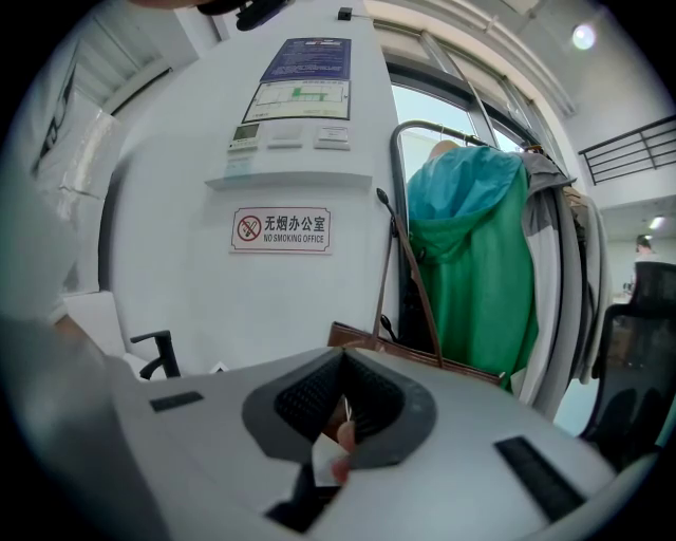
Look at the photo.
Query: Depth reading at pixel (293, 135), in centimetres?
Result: I'd estimate 30.9 centimeters.
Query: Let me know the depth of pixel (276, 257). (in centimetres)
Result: It's about 35.9 centimeters away.
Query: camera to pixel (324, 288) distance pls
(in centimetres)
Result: I'd estimate 36.8 centimeters.
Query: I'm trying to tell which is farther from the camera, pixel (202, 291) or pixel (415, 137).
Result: Pixel (415, 137) is further.
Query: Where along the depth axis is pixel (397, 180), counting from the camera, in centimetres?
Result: Depth: 33.5 centimeters.
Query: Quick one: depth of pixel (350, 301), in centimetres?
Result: That's 36.8 centimeters.
